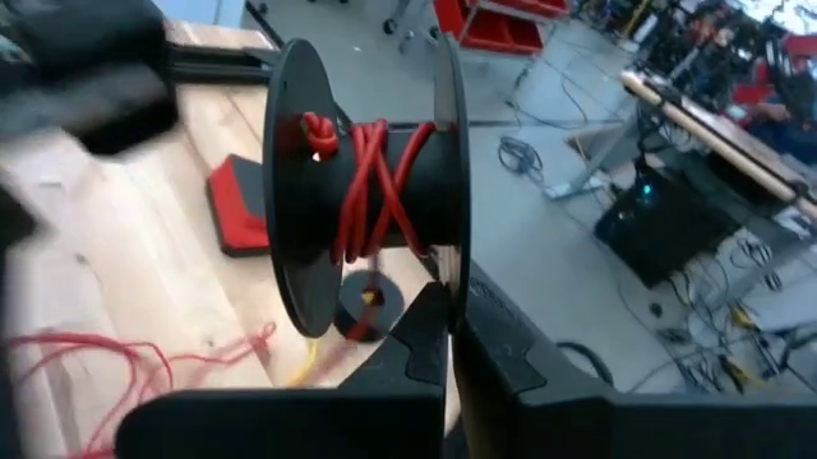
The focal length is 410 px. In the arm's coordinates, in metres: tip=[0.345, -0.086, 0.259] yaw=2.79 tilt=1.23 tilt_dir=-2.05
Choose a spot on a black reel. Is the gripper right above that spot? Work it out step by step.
Black reel: pixel (307, 202)
Where the gripper would land: below the image
Gap right in the image ≈ -0.043 m
Gap up in the image ≈ 0.014 m
Image right, in the arm's axes = (cos(yaw), sin(yaw)) = (cos(2.79), sin(2.79)) = (-0.939, 0.344)
Image up, in the arm's axes = (-sin(yaw), cos(yaw)) = (-0.344, -0.939)
Move = gap right × image right + gap up × image up = -0.043 × (-0.939, 0.344) + 0.014 × (-0.344, -0.939) = (0.036, -0.028) m
Goal = tip + move = (0.345, -0.086) + (0.036, -0.028) = (0.381, -0.114) m
Length of the move = √(0.036² + (-0.028)²) = 0.046 m
Lined up (within 0.02 m)? 0.046 ≥ 0.02, so no
